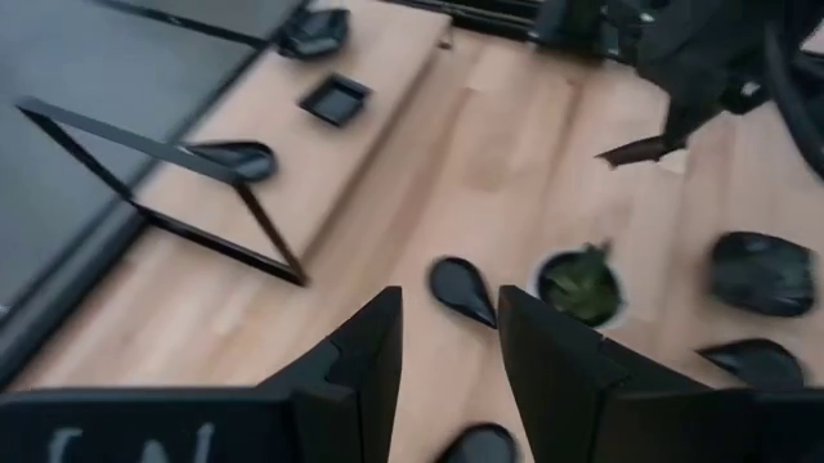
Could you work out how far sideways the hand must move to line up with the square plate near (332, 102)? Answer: 0.104 metres left
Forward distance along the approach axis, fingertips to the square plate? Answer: 0.392 metres
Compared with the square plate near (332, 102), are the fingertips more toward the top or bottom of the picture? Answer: bottom
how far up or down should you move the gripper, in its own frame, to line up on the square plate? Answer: 0.037 metres up
